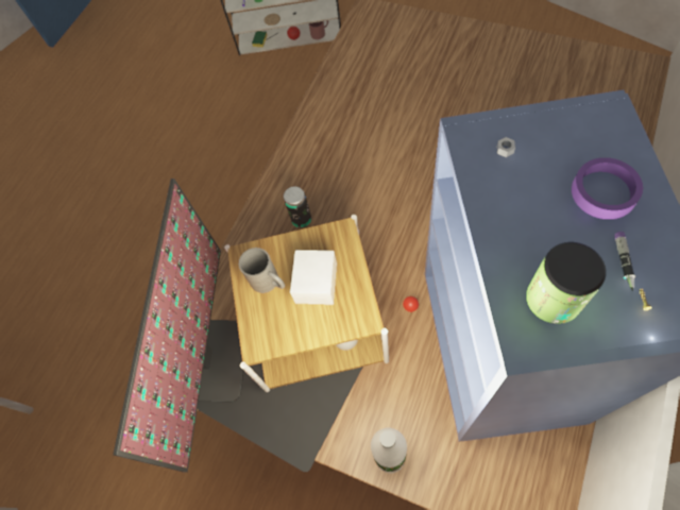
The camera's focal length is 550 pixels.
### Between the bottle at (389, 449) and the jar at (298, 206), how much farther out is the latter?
The gap is 43 centimetres.

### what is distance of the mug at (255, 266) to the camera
128 centimetres, roughly.

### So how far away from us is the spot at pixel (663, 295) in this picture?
Looks like 76 centimetres.

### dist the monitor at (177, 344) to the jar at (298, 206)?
I get 51 centimetres.

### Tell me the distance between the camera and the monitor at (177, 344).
Its depth is about 121 centimetres.

